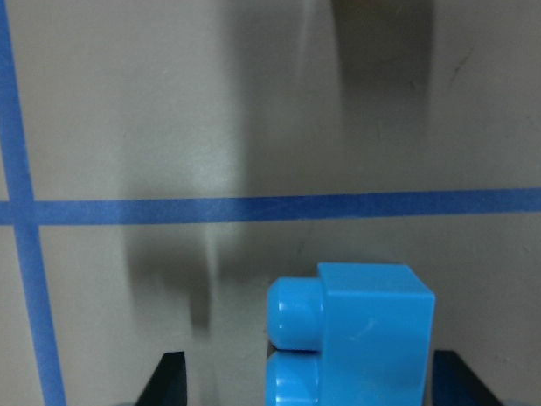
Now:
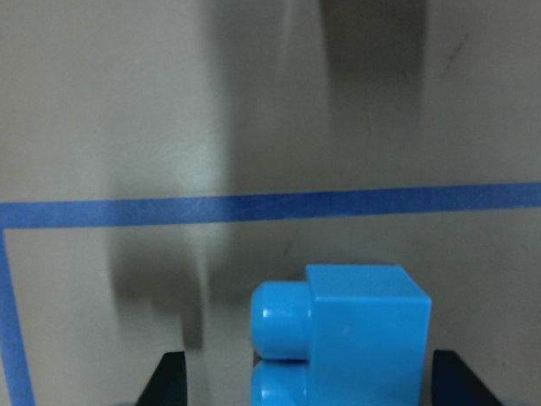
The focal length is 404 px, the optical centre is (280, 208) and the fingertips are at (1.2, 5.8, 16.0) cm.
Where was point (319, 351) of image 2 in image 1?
[331, 343]
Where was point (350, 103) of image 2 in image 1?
[361, 112]
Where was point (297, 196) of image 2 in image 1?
[310, 198]
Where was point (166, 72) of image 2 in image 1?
[191, 81]
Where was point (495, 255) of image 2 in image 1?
[496, 257]
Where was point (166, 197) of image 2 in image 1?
[189, 197]
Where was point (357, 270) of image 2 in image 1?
[366, 268]
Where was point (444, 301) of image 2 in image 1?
[448, 299]
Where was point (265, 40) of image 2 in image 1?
[282, 53]
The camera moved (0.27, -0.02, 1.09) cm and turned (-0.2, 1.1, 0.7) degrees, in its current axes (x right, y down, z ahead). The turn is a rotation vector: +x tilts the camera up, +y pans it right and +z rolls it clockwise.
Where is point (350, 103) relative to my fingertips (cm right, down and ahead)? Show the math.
Same point in image 1: (361, 112)
Lens distortion: small
Corrected for the turn = (361, 112) rotated by (0.2, -1.1, -0.7) degrees = (352, 110)
Shift in y = 110 - 103 = 7 px, too small to triangulate
Estimated depth ≈ 14.7 cm
Right of the camera = (x - centre x) × depth / focal length = (350 - 280) × 14.7 / 404 = 2.5 cm
Down from the camera = (y - centre y) × depth / focal length = (103 - 208) × 14.7 / 404 = -3.8 cm
Offset = (right, down, depth) - fingertips = (2.5, -3.8, 14.7) - (1.2, 5.8, 16.0) = (1.3, -9.6, -1.3) cm
Between the fingers? no
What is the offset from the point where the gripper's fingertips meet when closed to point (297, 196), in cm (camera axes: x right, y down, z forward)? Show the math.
Same point in image 1: (310, 198)
Lens distortion: small
Corrected for the turn = (310, 198) rotated by (0.2, -1.1, -0.7) degrees = (302, 196)
Shift in x = 302 - 297 = 5 px, too small to triangulate
Estimated depth ≈ 15.3 cm
Right of the camera = (x - centre x) × depth / focal length = (297 - 280) × 15.3 / 404 = 0.6 cm
Down from the camera = (y - centre y) × depth / focal length = (196 - 208) × 15.3 / 404 = -0.5 cm
Offset = (right, down, depth) - fingertips = (0.6, -0.5, 15.3) - (1.2, 5.8, 16.0) = (-0.6, -6.3, -0.7) cm
Between the fingers? no
